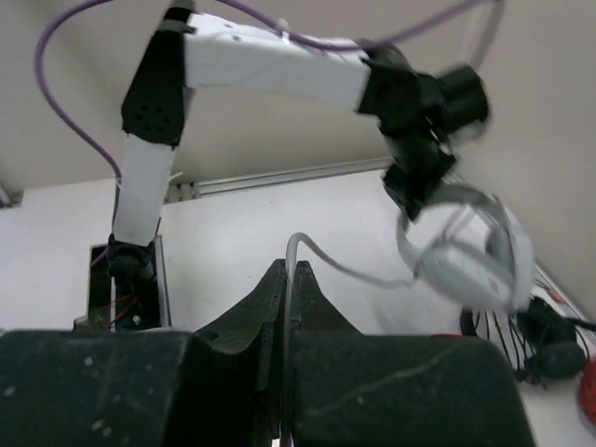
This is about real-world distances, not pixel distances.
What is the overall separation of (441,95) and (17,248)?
2.509 ft

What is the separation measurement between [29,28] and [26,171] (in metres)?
0.296

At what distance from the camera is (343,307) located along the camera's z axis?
650 mm

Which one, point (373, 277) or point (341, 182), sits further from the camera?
point (341, 182)

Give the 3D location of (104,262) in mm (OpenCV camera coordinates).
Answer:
(-373, 76, 671)

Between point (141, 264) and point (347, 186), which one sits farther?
point (347, 186)

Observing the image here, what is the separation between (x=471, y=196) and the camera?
0.520 metres

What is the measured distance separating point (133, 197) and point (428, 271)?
1.263 feet

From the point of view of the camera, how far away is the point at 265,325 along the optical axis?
0.081 m

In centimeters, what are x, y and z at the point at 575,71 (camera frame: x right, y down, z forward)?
(47.7, -26.5, 64.1)

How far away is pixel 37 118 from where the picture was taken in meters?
0.679

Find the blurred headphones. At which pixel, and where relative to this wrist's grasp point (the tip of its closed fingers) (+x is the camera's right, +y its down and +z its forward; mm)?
[466,265], offset (194, 34, 279)

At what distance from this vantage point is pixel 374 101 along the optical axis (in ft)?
1.232

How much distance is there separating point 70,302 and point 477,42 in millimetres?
987

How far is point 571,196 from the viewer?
687 millimetres

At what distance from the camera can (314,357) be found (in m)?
0.032

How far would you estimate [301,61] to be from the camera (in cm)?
34.6

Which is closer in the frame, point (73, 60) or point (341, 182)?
point (73, 60)

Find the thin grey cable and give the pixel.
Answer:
[345, 265]
